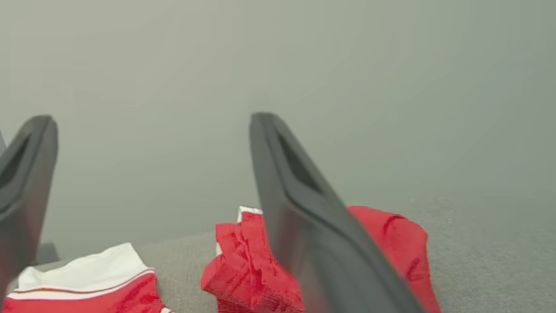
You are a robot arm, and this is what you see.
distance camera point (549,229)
18.4 in
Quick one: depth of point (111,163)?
30.1 in
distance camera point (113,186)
30.7 in
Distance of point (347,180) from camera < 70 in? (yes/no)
yes
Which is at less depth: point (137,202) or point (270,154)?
point (270,154)
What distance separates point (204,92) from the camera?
29.2 in
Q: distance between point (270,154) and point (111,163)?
28.2 in
